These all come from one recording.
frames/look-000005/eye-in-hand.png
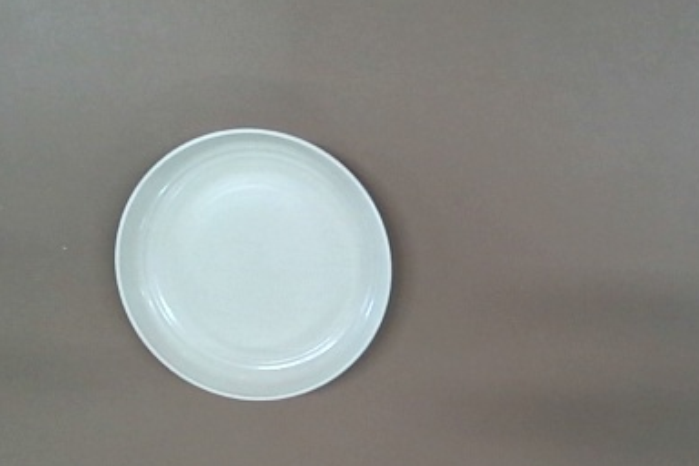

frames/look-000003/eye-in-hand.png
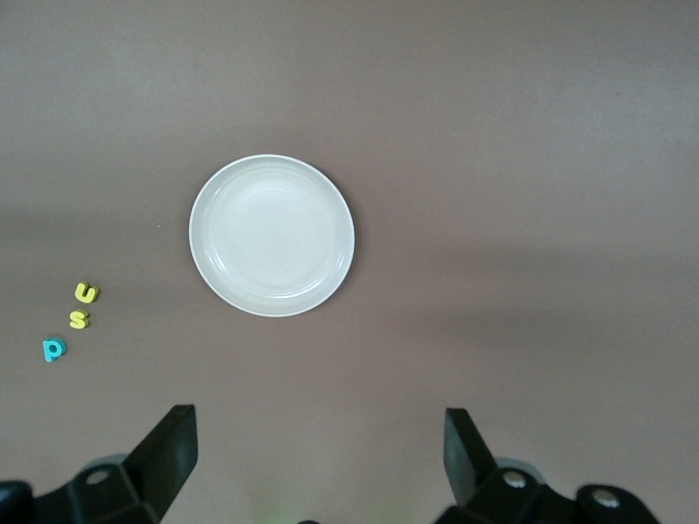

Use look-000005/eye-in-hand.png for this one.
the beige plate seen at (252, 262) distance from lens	20.7 inches
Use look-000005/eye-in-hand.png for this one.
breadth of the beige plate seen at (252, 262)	7.9 inches
